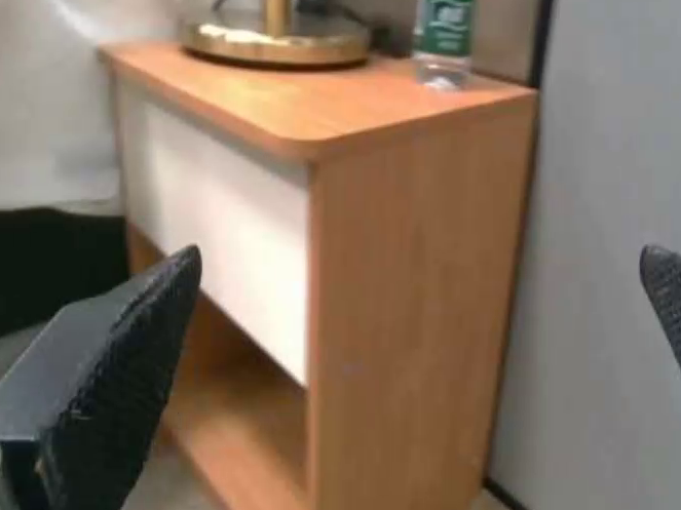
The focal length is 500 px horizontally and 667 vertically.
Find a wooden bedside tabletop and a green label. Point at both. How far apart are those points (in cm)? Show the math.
Wooden bedside tabletop: at (334, 103), depth ~ 43.2 cm
Green label: at (446, 1), depth ~ 49.7 cm
Offset across the image ~ 14.0 cm
Depth offset = 49.7 - 43.2 = 6.5 cm
Distance = sqrt(offset across the image**2 + depth offset**2) = sqrt(14.0**2 + 6.5**2) = 15.4 cm
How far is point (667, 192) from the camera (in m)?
0.487
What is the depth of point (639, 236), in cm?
51.4
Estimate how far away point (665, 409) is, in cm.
52.9
